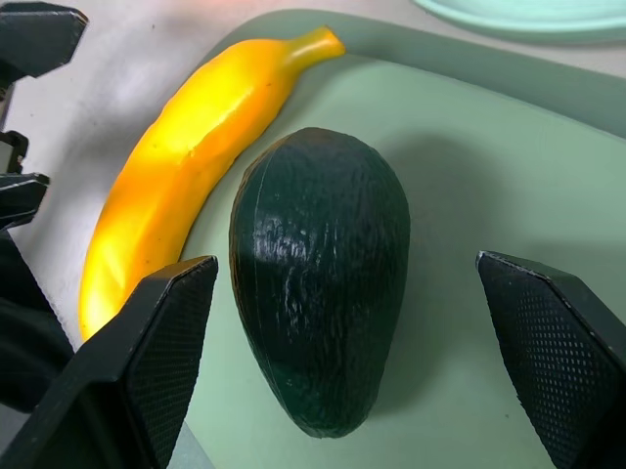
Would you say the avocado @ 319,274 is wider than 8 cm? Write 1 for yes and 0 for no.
0

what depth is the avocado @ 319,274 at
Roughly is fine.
~9 cm.

